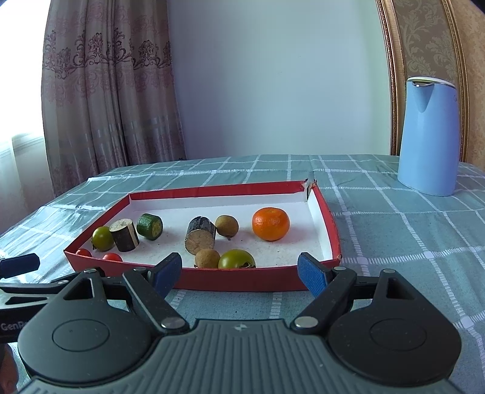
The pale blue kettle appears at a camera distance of 30.3 cm.
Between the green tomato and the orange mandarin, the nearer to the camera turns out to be the green tomato.
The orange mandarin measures 4.5 cm across.
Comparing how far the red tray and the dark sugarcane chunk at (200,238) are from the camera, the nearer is the red tray.
